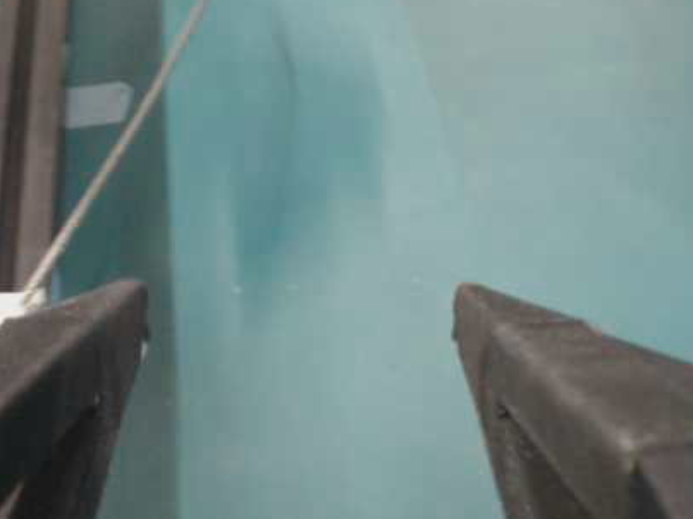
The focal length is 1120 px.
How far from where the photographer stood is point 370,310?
30.1 centimetres

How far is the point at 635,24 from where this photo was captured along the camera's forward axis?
0.403 metres

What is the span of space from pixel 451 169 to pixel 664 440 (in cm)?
25.2

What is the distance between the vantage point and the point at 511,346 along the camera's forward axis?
128 mm

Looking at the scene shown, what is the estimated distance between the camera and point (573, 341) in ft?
0.400

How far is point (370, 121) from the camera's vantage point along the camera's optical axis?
35.2 centimetres

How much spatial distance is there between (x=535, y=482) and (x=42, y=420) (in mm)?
56

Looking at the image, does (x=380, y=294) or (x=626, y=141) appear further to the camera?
(x=626, y=141)

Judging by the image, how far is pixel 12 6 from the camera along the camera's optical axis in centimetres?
30.9

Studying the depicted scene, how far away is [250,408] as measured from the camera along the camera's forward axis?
0.275 m

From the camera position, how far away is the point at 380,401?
0.281 meters

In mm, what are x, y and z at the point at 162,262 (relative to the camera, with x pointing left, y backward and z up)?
(50, -303, -1)

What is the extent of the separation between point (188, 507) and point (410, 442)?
0.185 ft

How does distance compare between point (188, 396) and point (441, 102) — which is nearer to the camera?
point (188, 396)

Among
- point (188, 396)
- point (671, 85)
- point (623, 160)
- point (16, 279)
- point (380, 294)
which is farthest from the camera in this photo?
point (671, 85)

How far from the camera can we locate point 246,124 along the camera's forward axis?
1.129ft

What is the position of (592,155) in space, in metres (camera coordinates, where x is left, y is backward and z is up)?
(-0.077, -0.353, 0.033)

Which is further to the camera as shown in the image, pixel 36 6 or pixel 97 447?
pixel 36 6

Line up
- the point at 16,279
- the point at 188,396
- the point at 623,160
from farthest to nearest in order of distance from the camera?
the point at 623,160, the point at 188,396, the point at 16,279

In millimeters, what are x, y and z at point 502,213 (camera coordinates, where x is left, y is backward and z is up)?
(-46, -331, 13)

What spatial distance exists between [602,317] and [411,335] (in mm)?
55

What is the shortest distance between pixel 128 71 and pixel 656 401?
280 mm

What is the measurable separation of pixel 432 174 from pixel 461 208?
1.6cm
